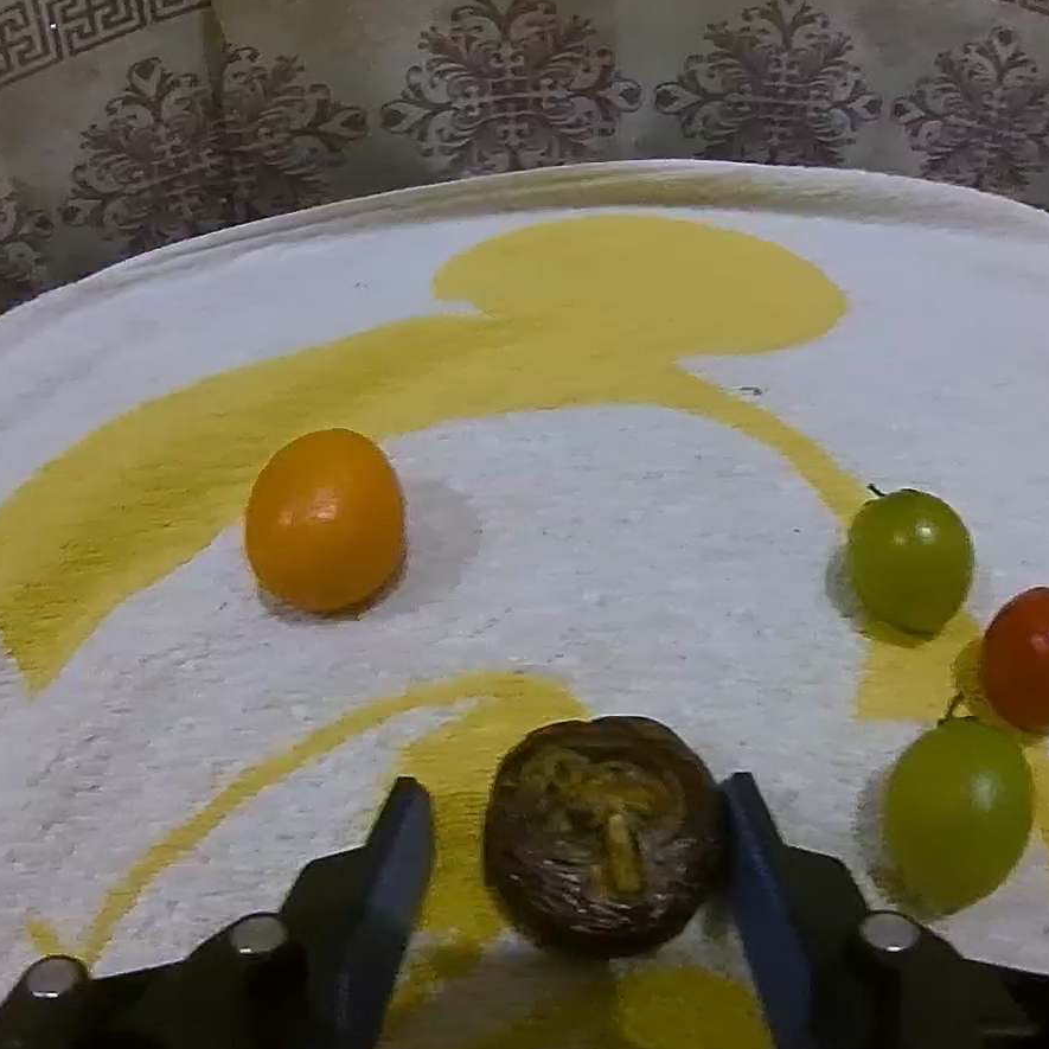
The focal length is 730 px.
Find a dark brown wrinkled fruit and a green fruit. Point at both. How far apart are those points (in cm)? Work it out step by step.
Dark brown wrinkled fruit: pixel (603, 843), depth ~ 10.2 cm
Green fruit: pixel (959, 795), depth ~ 10.1 cm
Difference in the image plane ~ 5.7 cm
Depth difference = 10.2 - 10.1 = 0.1 cm
Distance = sqrt(difference in the image plane**2 + depth difference**2) = sqrt(5.7**2 + 0.1**2) = 5.7 cm
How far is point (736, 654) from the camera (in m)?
0.147
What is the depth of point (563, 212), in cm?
30.1
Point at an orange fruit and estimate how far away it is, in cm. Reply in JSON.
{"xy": [327, 501], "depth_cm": 14.4}
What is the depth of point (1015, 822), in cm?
9.9
